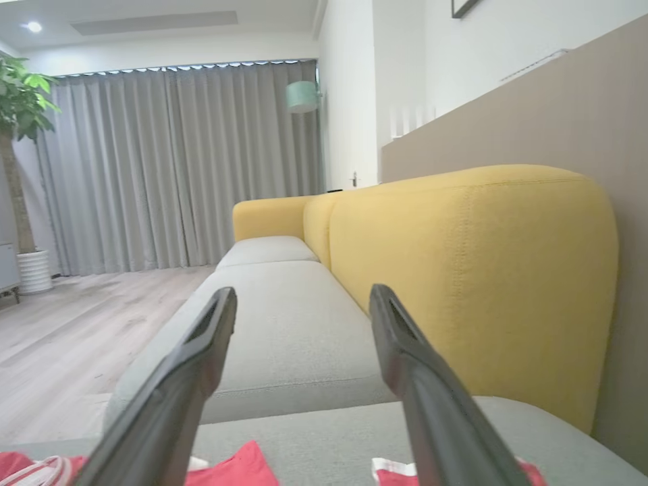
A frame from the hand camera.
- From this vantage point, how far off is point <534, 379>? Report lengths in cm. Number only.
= 54.7
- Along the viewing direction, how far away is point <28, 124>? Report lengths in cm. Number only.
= 248.9
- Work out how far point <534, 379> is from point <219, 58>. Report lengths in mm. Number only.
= 3652
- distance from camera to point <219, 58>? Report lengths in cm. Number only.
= 328.0
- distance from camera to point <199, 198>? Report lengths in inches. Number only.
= 136.0
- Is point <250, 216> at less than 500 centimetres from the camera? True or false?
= true
